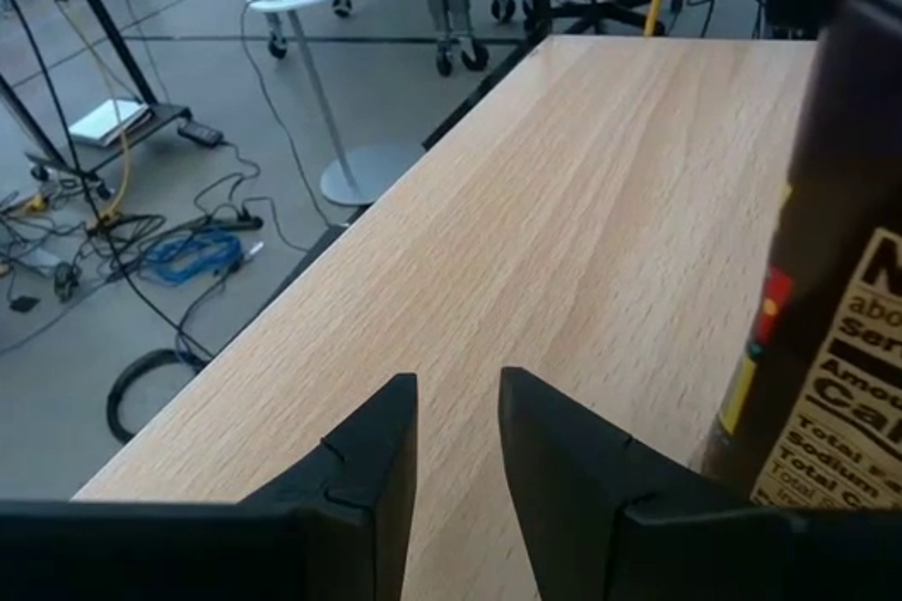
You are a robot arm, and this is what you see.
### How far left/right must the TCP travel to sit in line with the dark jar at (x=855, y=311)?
For the dark jar at (x=855, y=311): 3.2 centimetres to the right.

